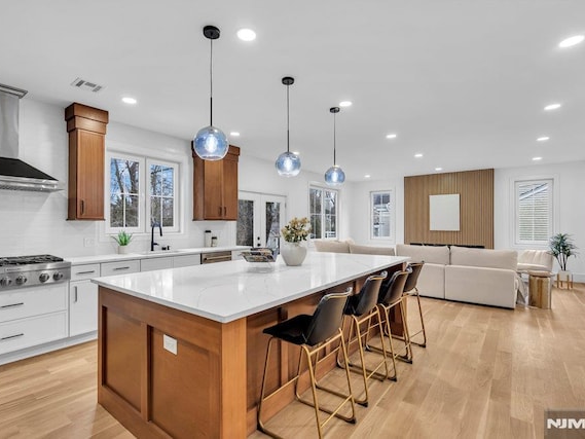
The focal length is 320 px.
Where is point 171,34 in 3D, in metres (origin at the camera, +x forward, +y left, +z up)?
(2.35, 0.89, 1.36)

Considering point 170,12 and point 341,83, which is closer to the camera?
point 170,12

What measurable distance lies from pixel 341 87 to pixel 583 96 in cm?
261

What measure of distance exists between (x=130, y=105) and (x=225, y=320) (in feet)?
10.9

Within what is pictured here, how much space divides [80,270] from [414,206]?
27.0 feet

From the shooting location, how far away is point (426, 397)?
2.52m

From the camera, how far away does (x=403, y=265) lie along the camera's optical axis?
3.95 meters

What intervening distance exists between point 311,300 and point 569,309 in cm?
468

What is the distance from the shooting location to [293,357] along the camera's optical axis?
2.47m

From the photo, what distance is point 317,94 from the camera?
11.4ft

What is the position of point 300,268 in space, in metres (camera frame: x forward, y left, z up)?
(2.88, -0.07, -0.44)

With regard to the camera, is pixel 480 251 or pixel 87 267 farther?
pixel 480 251

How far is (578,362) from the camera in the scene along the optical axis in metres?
3.17

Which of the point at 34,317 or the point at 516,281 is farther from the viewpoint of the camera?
the point at 516,281

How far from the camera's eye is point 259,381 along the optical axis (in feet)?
6.99

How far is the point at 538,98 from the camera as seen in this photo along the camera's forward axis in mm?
3625

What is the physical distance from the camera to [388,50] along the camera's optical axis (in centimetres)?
264

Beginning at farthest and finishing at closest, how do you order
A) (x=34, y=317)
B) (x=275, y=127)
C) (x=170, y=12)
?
(x=275, y=127) → (x=34, y=317) → (x=170, y=12)

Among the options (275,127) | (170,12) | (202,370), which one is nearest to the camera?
(202,370)

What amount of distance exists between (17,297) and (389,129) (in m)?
4.86

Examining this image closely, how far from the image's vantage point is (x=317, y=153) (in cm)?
636

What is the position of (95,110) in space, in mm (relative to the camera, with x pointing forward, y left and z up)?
(3803, 2366, 1305)

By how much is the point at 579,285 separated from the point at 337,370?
6.68m
